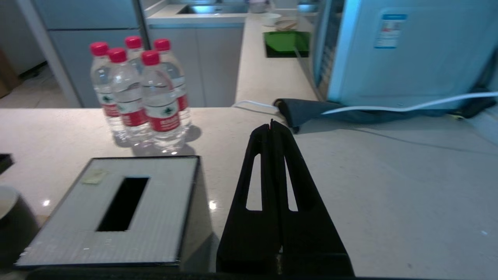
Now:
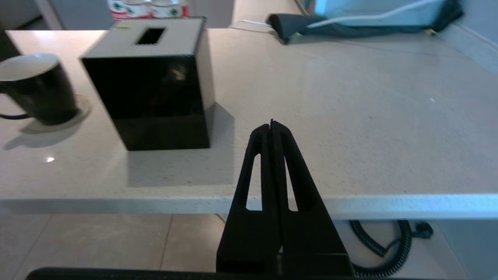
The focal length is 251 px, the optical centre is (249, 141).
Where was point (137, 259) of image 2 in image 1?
out of view
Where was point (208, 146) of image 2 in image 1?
out of view
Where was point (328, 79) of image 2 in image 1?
[348, 192]
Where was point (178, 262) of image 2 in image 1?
out of view
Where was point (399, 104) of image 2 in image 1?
[441, 240]
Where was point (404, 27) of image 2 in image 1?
[427, 110]
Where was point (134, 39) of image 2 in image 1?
[100, 211]
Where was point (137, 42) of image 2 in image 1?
[103, 217]
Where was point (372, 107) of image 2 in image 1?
[407, 244]
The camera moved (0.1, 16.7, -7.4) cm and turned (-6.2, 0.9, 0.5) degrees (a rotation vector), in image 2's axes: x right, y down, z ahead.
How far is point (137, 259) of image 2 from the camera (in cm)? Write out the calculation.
Same point in image 1: out of view, so can't triangulate
Estimated depth ≈ 117.4 cm
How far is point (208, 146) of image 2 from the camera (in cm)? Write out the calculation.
Same point in image 1: out of view, so can't triangulate
Estimated depth ≈ 37.5 cm
